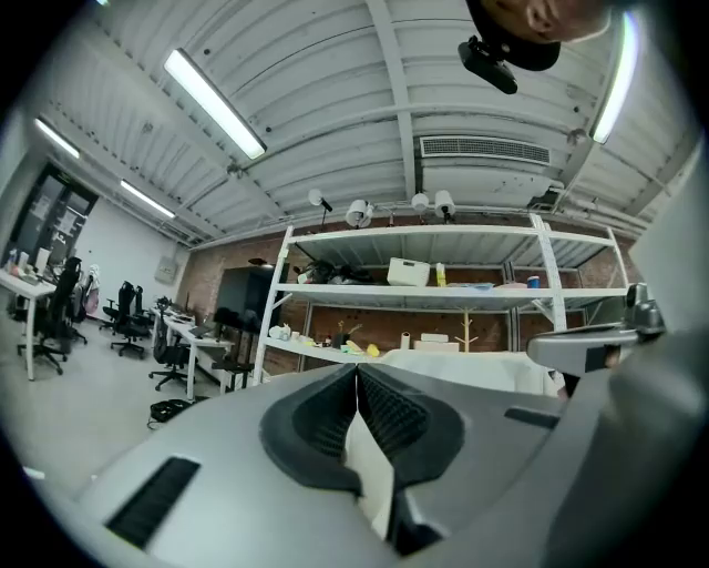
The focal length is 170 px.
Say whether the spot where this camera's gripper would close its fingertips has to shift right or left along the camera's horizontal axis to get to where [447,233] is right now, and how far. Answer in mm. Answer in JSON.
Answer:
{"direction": "right", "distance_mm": 584}

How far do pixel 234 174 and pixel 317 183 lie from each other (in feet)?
3.22

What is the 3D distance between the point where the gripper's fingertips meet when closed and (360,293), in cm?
90.0

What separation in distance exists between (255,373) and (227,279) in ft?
4.36

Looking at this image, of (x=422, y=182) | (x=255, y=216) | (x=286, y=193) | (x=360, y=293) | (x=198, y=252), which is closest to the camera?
(x=360, y=293)

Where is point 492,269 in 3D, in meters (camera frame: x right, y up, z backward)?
(1.313, 0.140, -1.324)

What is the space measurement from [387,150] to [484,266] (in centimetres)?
147.6

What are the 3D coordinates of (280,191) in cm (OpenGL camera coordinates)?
(-102.7, 129.6, -206.4)

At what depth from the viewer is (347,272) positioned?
1.12 m

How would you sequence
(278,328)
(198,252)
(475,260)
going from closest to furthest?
(278,328) → (475,260) → (198,252)

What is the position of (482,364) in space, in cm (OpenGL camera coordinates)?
(17.2, -10.9, -18.0)

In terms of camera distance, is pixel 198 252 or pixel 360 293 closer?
pixel 360 293

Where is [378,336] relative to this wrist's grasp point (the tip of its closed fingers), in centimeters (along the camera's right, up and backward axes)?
(21.7, -44.3, -140.6)

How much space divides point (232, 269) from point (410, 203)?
2.27 m

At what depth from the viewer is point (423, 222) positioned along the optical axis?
1.76 m

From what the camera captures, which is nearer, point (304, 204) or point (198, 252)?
point (304, 204)

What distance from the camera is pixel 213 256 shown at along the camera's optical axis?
2.90 metres

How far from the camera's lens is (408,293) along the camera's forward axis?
91.7cm

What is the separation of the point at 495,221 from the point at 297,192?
250.2 cm

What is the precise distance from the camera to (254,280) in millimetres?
1625

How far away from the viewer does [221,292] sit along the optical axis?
178.6 cm

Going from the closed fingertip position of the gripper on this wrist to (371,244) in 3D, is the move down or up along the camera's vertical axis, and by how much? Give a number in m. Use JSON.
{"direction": "up", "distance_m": 0.364}

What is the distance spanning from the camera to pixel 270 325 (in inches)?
49.93

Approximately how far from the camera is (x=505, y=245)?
1002mm

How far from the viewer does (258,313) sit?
4.837 feet

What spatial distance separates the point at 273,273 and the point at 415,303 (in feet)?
4.42

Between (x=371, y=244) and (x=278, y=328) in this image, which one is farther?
(x=371, y=244)
